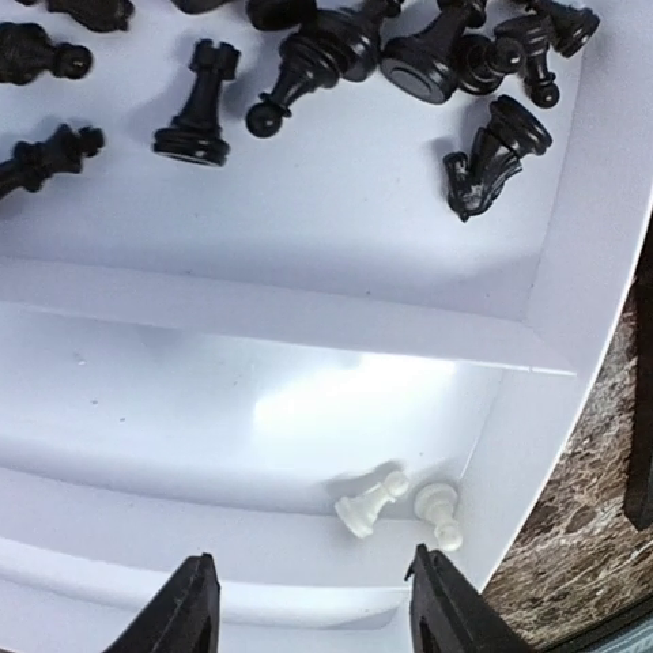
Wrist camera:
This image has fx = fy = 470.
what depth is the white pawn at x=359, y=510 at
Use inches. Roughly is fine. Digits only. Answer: 6
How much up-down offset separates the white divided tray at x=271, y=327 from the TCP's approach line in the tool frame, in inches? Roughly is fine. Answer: 2 up
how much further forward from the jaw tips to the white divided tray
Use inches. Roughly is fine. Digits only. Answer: 1
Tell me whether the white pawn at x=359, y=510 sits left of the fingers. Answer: No.
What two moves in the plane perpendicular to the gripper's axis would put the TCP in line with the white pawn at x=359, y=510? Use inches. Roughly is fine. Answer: 1 right, 1 down
